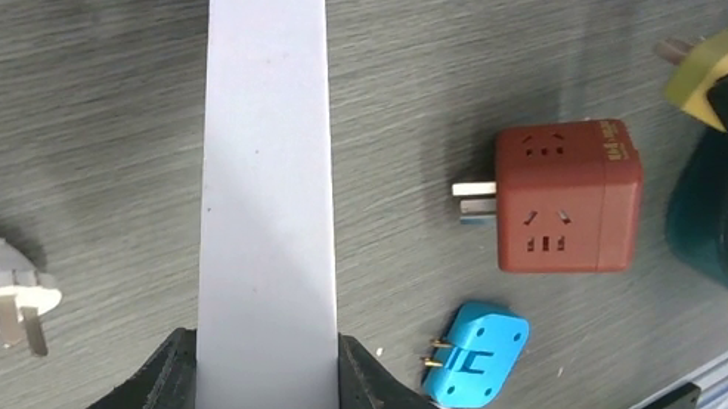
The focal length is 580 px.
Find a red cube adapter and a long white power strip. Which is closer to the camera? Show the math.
Red cube adapter: pixel (566, 195), depth ≈ 24.7 cm
Long white power strip: pixel (265, 192), depth ≈ 13.7 cm
Depths: 13.7 < 24.7
Closer: long white power strip
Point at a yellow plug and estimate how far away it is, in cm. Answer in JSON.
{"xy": [711, 71], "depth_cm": 24.5}
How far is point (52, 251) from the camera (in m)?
0.22
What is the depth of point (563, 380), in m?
0.44
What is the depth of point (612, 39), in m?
0.30
